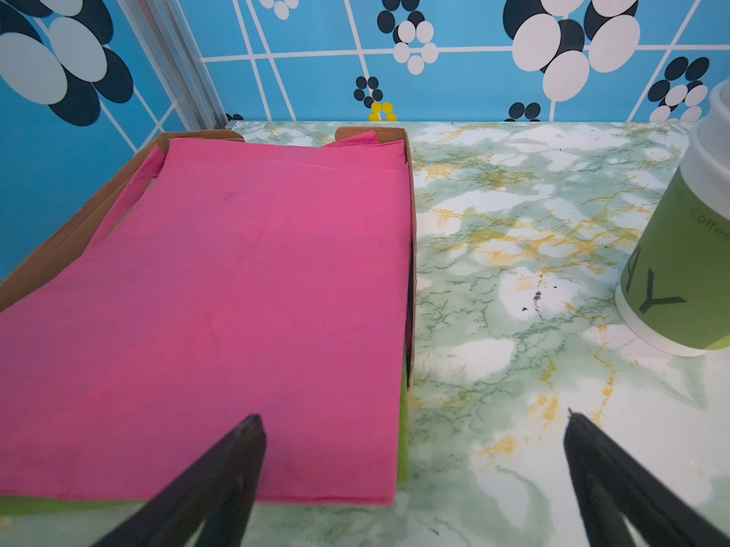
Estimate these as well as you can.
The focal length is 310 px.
1. How far from the camera would you say the spot at pixel (448, 387) is?
17.9 centimeters.
2. Please report the distance between the lens and the spot at pixel (640, 232).
22.7 centimeters.
3. What's the distance to the spot at pixel (682, 309) from the camera position?
14.3 centimeters.
4. how far away is the spot at pixel (388, 525) from the camera in this shot
14.7 centimeters.
5. How far is the spot at pixel (640, 232) to the spot at pixel (448, 387)?
21.1 centimeters.
6. Work out how far the spot at pixel (122, 65) is from the camera's viewpoint.
34.8 centimeters.
7. Estimate depth: the spot at pixel (581, 322).
18.9 centimeters.
8. Estimate the camera's range to the spot at pixel (251, 503).
9.9 centimeters.
